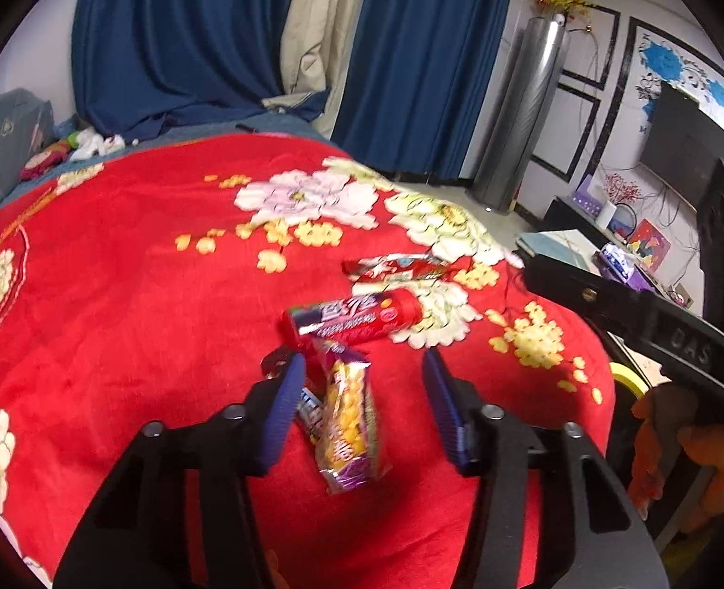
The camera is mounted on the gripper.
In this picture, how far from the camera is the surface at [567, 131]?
Approx. 159.3 cm.
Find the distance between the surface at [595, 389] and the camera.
Approx. 19.3 cm.
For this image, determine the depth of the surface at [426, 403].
Approx. 16.5 cm.
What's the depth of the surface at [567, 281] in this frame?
Approx. 10.2 cm.
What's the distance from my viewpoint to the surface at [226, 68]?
Approx. 100.2 cm.
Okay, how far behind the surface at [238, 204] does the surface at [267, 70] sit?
Approx. 79.7 cm.
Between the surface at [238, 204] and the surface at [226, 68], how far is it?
Approx. 138.4 cm.
